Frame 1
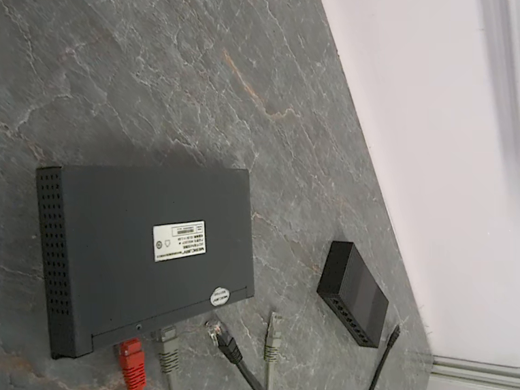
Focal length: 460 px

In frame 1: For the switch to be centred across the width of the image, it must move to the right.
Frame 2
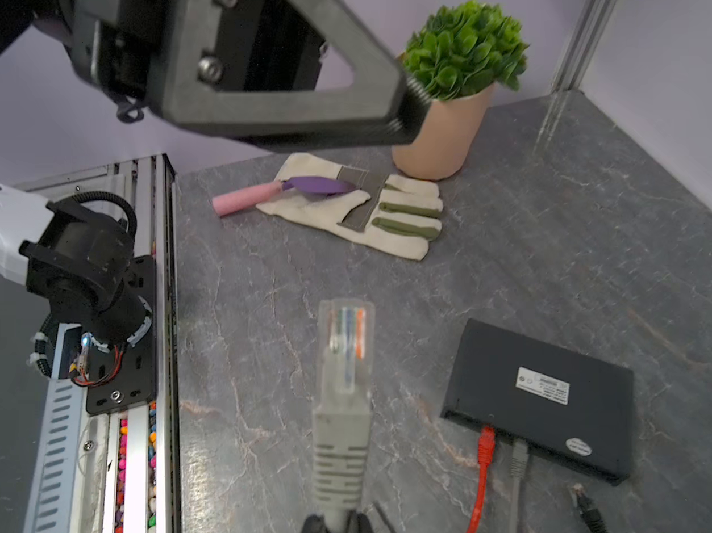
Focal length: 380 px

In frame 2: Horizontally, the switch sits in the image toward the right.
